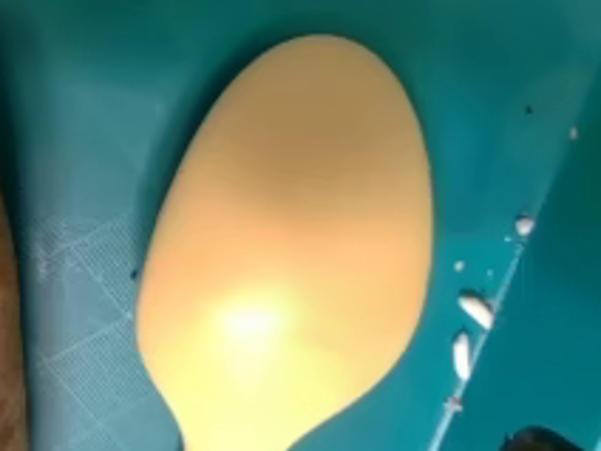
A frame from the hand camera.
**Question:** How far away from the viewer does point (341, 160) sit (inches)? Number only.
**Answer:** 4.1

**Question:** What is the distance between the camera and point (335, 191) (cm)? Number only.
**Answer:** 10.5

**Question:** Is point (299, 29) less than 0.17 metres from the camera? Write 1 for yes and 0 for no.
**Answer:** 1

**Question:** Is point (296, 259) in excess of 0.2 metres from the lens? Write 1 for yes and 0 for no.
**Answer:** 0

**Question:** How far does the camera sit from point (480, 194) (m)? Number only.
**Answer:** 0.117

